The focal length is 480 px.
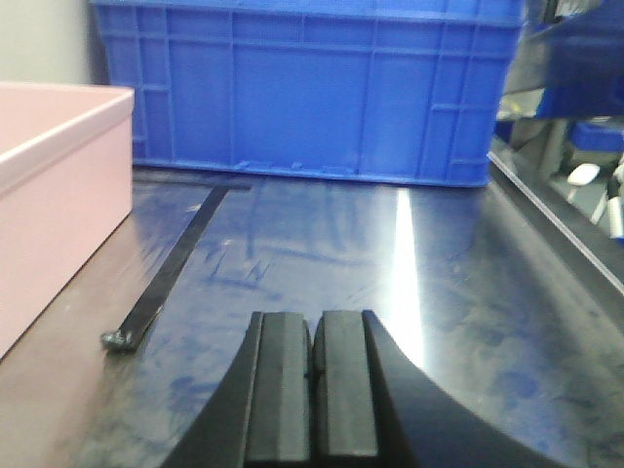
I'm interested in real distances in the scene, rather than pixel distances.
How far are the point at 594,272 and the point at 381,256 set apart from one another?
156mm

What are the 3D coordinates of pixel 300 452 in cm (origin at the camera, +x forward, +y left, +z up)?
(7.0, 0.1, -3.4)

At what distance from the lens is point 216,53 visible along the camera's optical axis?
0.48 metres

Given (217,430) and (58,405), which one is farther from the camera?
(58,405)

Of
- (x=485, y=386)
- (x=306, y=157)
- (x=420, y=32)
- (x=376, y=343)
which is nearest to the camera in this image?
(x=376, y=343)

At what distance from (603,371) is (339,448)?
0.26 m

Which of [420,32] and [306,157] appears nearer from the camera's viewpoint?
[420,32]

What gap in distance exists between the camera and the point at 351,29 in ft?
1.52

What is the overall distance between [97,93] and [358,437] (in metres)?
0.39

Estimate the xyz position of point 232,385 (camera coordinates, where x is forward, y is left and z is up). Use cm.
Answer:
(8.4, 1.4, -2.9)

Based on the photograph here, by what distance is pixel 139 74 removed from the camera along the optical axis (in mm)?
496

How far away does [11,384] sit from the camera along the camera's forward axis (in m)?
0.24

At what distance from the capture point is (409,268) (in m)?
0.36

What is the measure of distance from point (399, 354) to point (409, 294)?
0.24 metres

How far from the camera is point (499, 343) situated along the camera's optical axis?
0.29m

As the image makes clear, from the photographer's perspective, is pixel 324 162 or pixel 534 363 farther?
pixel 324 162

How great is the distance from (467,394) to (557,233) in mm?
231

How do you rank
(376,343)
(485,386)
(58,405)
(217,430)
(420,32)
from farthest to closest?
(420,32) > (485,386) > (58,405) > (376,343) > (217,430)

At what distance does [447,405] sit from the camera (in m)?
0.07

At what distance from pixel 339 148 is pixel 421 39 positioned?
5.20 inches

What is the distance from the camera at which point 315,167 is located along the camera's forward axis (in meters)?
0.52

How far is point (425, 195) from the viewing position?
1.644 feet

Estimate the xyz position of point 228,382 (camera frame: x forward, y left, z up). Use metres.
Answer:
(0.085, 0.014, -0.029)
